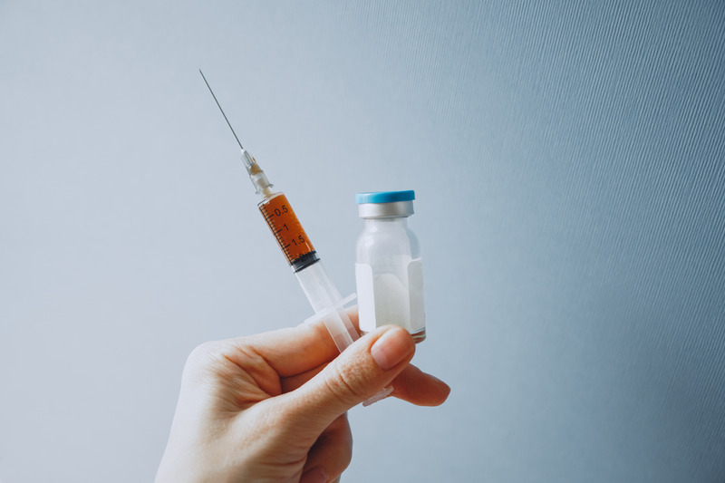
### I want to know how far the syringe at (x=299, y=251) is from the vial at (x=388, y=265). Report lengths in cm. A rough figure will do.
3

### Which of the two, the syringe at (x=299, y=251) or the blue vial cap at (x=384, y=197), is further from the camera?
syringe

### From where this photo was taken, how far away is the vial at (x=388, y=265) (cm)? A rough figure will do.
18

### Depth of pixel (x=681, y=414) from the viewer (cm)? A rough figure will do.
24

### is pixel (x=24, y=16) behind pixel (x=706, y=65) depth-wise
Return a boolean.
true

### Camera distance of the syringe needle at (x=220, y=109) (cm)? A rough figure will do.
19

